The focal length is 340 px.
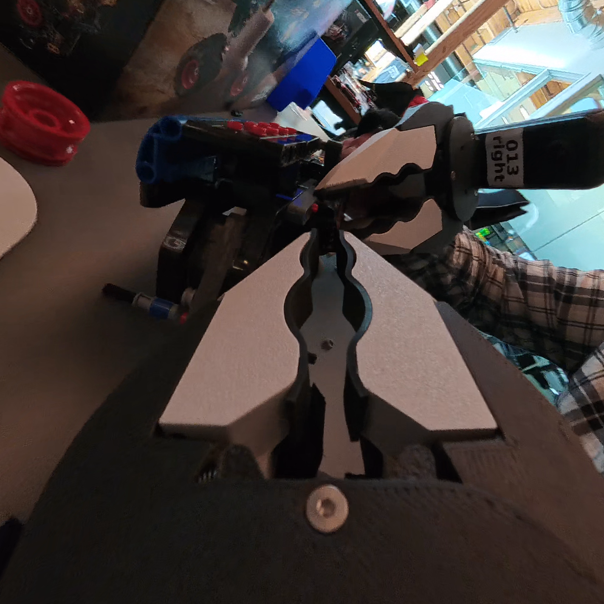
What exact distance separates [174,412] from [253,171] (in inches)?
3.58

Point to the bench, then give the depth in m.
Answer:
(9,348), 0.122 m

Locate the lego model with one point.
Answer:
(230,181)

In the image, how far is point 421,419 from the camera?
66mm

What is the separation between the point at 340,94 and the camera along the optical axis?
136.5cm

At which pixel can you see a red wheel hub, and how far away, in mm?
(39,122), 151 mm

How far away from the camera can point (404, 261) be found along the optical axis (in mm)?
372

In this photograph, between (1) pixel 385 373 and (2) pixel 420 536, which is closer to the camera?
(2) pixel 420 536

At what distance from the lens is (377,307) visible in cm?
9.2

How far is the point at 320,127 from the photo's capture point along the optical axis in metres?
0.579

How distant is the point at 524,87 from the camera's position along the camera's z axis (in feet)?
12.633

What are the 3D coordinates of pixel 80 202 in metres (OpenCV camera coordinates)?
(-0.104, -0.048, 0.167)

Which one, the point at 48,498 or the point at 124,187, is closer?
the point at 48,498

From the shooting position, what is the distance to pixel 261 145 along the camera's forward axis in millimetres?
116

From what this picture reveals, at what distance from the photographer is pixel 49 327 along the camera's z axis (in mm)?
133

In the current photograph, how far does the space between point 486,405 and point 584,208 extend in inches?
169.25

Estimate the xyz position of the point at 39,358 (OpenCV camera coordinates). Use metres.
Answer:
(-0.089, 0.018, 0.127)

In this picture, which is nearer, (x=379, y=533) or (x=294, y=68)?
(x=379, y=533)

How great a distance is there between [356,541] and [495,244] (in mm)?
4654

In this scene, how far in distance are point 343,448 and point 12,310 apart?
17.3 cm
